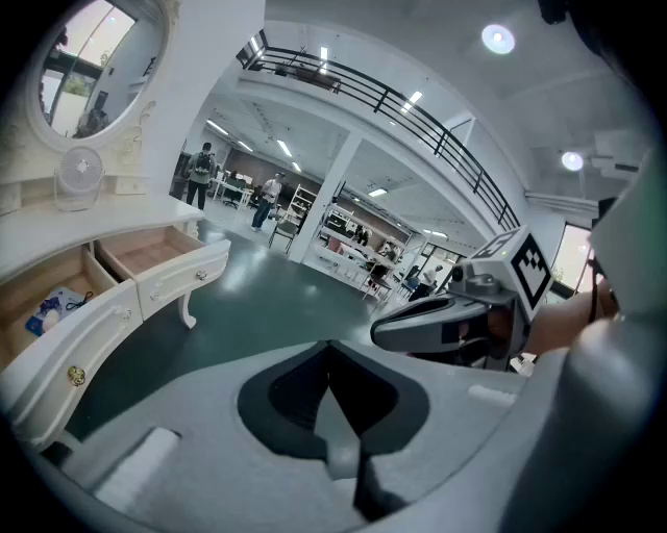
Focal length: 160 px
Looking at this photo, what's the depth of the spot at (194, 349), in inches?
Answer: 27.6 inches
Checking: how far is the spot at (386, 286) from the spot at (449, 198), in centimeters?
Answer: 219.8 centimeters
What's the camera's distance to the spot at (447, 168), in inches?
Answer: 90.4 inches
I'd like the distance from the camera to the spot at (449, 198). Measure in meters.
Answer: 2.551 meters
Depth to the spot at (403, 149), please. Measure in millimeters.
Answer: 2170 millimeters
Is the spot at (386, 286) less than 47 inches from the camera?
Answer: no
